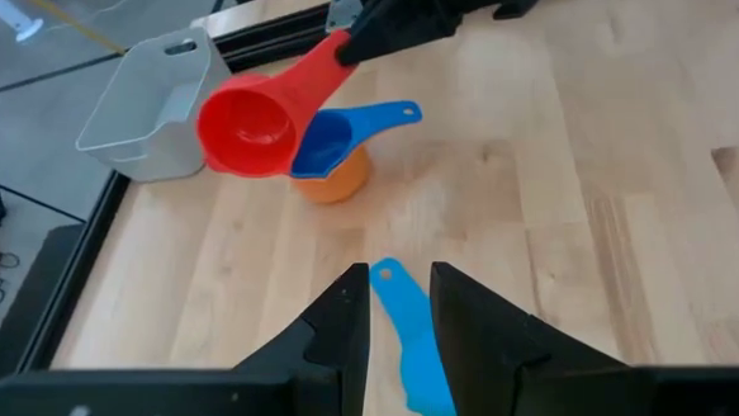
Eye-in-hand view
<question>I want to know how far the light blue cup located at <330, 143> is from pixel <326, 24>.
(A) 23.9 centimetres
(B) 14.8 centimetres
(C) 38.7 centimetres
(D) 9.2 centimetres</question>
<answer>A</answer>
<question>What's the distance from my viewpoint to the light blue cup located at <330, 143>?
(A) 16.5 centimetres
(B) 25.6 centimetres
(C) 39.5 centimetres
(D) 10.7 centimetres</question>
<answer>C</answer>
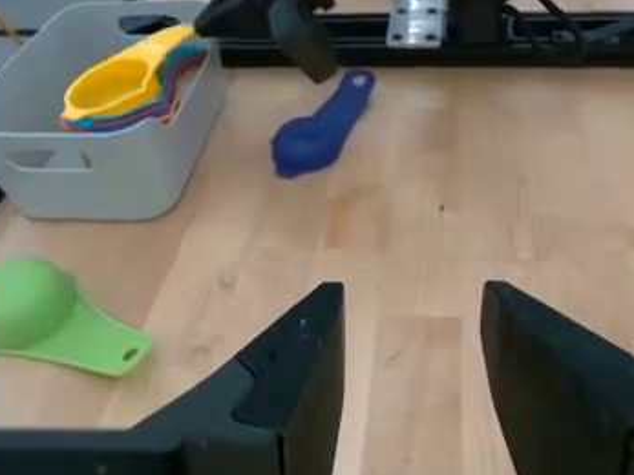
<question>I want to know how far the dark blue cup located at <317, 132> is from the green cup located at <30, 307>.
(A) 13.3 centimetres
(B) 22.6 centimetres</question>
<answer>B</answer>
<question>What's the distance from my viewpoint to the dark blue cup located at <317, 132>?
(A) 45.0 centimetres
(B) 81.1 centimetres</question>
<answer>A</answer>
